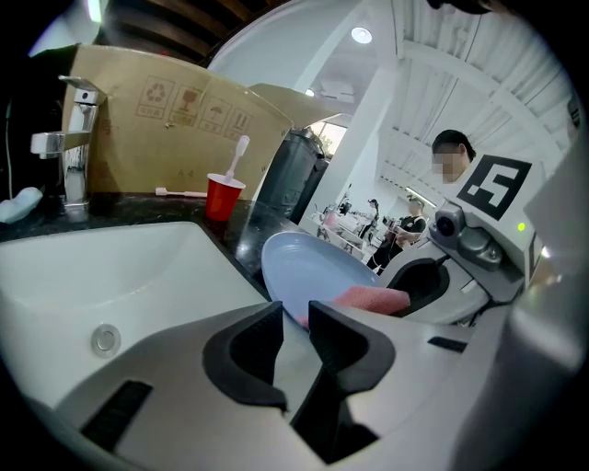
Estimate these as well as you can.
How far from the surface at (307, 199) is the surface at (304, 208)?
(a) 11.2 cm
(b) 8.0 cm
(c) 15.7 cm
(d) 22.2 cm
a
Need depth of the surface at (246, 131) from the camera.
(a) 27.7 cm
(b) 51.6 cm
(c) 179.2 cm
(d) 96.1 cm
a
Depth-wise, the surface at (307, 199) or the surface at (196, 277): which comes first?
(a) the surface at (307, 199)
(b) the surface at (196, 277)
b
What's the distance to the surface at (305, 120) from the camera position?
(a) 20.1 cm
(b) 39.3 cm
b
quick check: the surface at (304, 208) or the surface at (353, 141) closer to cam?
(a) the surface at (304, 208)
(b) the surface at (353, 141)
b
Need depth of the surface at (305, 292) from the camera.
(a) 34.9 cm
(b) 17.6 cm
(c) 137.0 cm
(d) 69.2 cm
b
